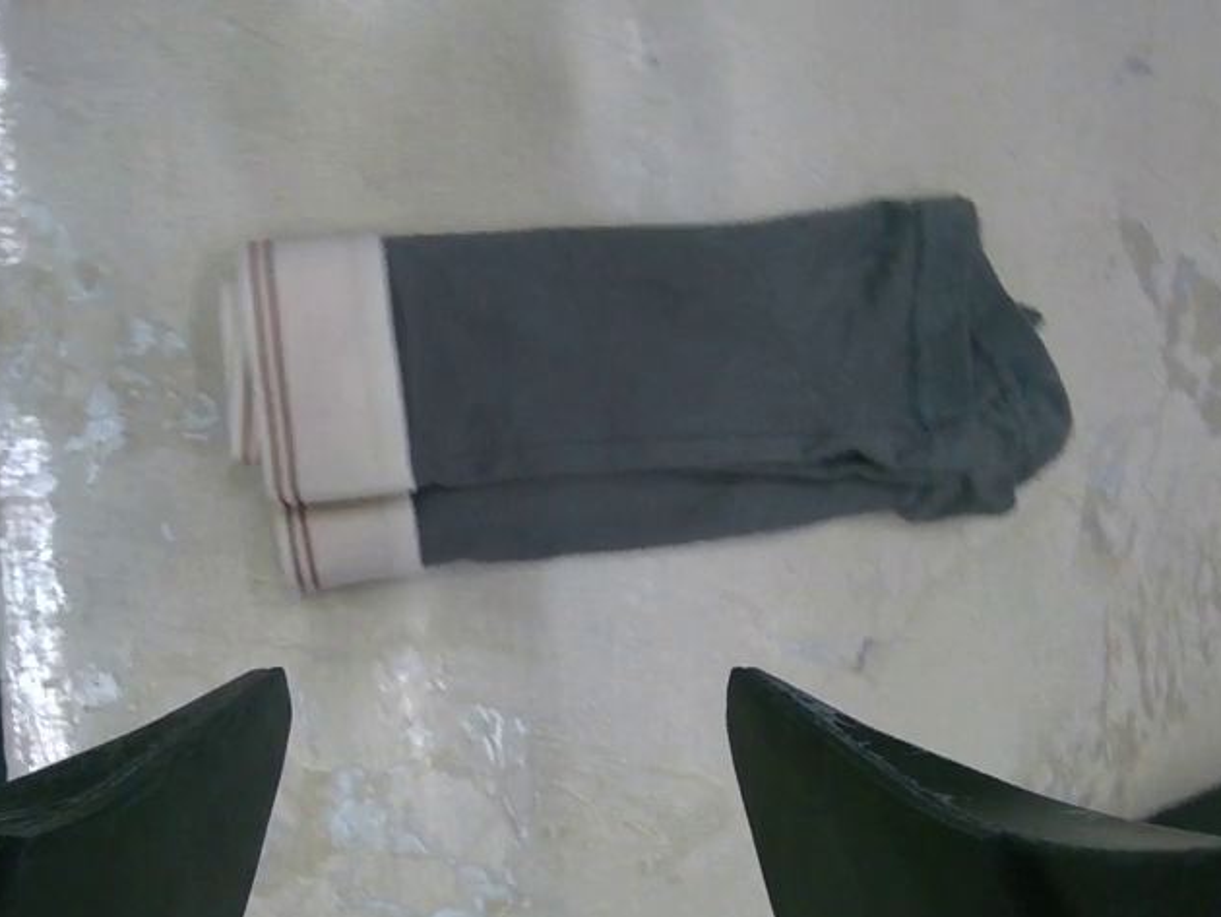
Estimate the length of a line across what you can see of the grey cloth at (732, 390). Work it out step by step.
Physical span ≈ 9.1 cm
Opposite edges: (720, 225), (743, 533)
Span in the image = √((743 - 720)² + (533 - 225)²) = 309 px
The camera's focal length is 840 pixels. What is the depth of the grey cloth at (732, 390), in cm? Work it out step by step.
Depth = focal length × physical span / span in the image = 840 × 9.1 / 309 = 24.7 cm
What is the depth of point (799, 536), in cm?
26.9
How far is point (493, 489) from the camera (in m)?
0.222
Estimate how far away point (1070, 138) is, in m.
0.288
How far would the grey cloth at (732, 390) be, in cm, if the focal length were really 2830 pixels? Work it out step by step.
Depth = focal length × physical span / span in the image = 2830 × 9.1 / 309 = 83.3 cm
